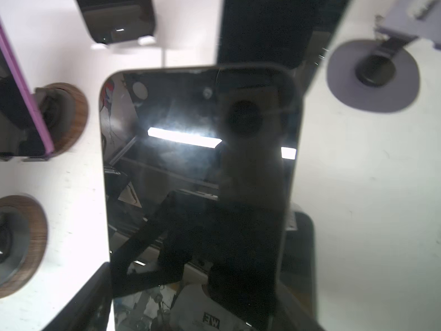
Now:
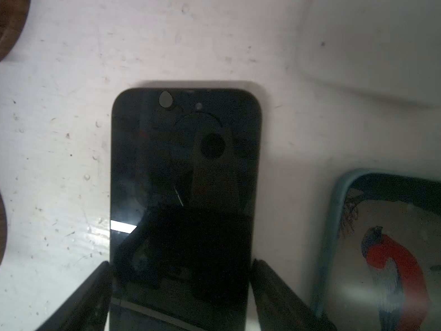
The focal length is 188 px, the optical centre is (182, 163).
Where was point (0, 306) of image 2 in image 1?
[28, 305]
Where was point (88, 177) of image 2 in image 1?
[102, 212]
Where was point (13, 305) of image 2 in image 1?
[38, 303]
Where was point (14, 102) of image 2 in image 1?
[68, 172]
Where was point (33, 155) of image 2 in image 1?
[73, 200]
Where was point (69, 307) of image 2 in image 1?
on the gripper
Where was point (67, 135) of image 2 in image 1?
[94, 189]
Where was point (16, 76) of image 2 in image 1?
[72, 159]
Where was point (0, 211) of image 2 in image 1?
[46, 234]
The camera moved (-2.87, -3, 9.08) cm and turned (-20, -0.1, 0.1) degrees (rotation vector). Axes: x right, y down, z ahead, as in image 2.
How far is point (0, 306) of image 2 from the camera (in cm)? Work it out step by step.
In image 1: (28, 305)
Lens distortion: small, but non-square pixels can throw off triangulation
Depth by eye ~ 12.3 cm
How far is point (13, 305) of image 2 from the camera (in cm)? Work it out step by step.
In image 1: (38, 303)
Lens distortion: small, but non-square pixels can throw off triangulation
Depth by eye ~ 12.2 cm
